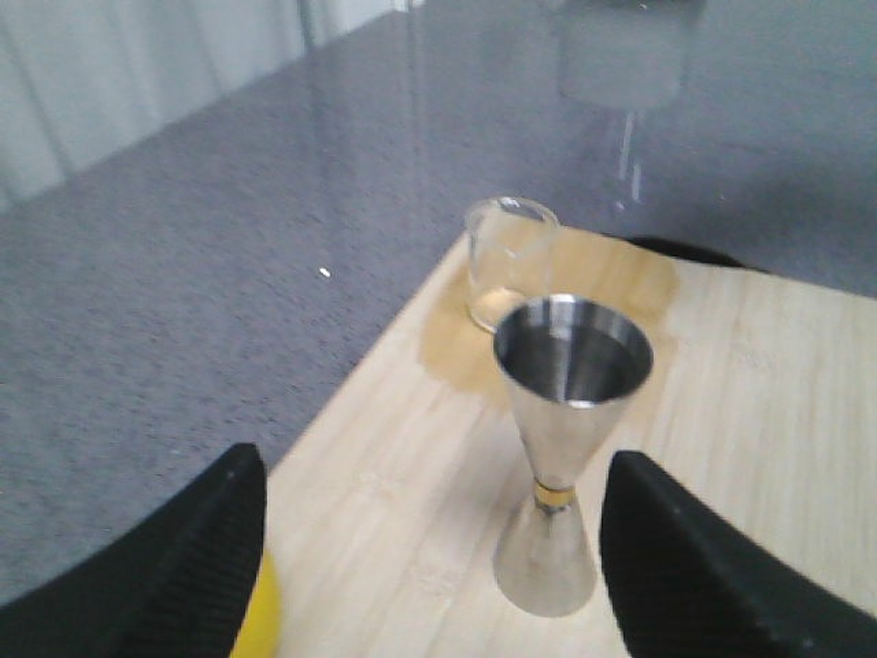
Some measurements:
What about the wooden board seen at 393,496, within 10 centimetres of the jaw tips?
no

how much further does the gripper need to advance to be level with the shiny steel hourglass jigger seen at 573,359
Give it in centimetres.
approximately 10.5 centimetres

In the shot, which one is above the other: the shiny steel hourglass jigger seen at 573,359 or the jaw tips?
the shiny steel hourglass jigger seen at 573,359

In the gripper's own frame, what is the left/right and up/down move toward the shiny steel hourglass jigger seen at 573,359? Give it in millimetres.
right by 46 millimetres, down by 25 millimetres

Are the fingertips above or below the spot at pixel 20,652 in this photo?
above

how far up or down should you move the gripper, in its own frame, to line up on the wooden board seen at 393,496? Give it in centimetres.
down by 11.4 centimetres

